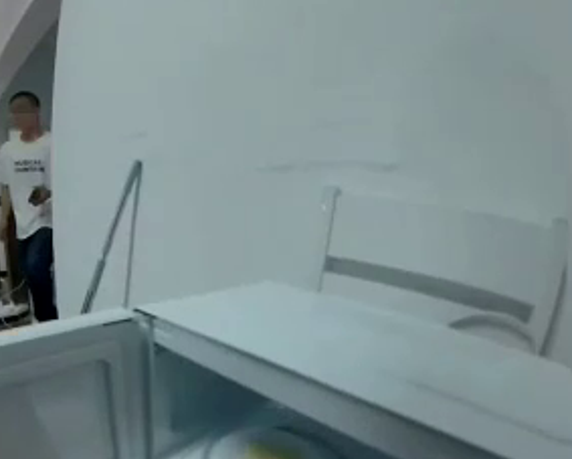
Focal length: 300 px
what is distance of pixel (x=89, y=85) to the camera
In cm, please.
Approximately 98.9 centimeters.

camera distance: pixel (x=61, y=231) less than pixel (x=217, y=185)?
nope

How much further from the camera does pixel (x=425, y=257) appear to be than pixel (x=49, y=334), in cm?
The gap is 26.1 centimeters.

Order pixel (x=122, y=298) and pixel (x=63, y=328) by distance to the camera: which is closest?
Going with pixel (x=63, y=328).

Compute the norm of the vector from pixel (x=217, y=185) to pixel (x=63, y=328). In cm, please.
~49.9 centimeters

